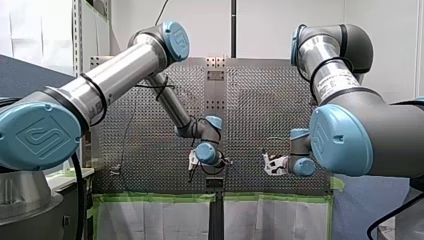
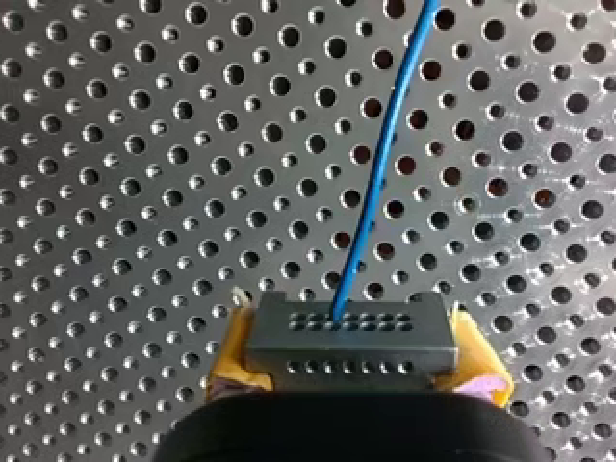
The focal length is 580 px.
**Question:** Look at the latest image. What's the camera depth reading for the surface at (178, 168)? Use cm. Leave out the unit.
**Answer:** 26.8

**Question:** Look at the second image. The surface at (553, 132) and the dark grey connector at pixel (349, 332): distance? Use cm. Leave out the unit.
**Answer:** 16.5

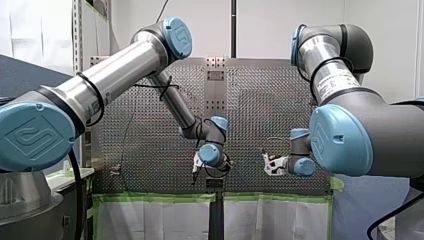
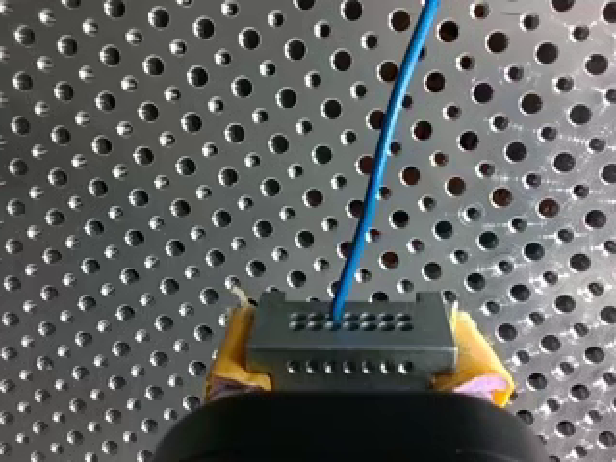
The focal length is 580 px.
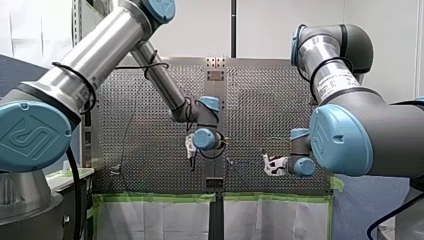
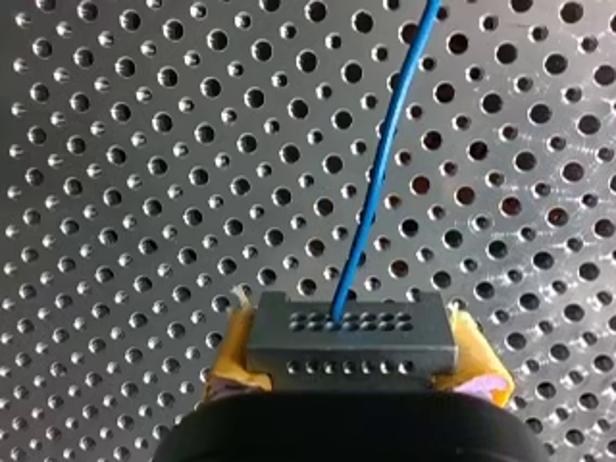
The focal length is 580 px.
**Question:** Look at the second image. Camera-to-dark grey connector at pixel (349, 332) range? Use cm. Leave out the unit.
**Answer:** 11.5

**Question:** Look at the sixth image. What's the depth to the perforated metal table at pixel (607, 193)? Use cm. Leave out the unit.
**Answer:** 24.1

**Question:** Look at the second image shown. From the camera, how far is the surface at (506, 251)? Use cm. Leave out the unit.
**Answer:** 25.2

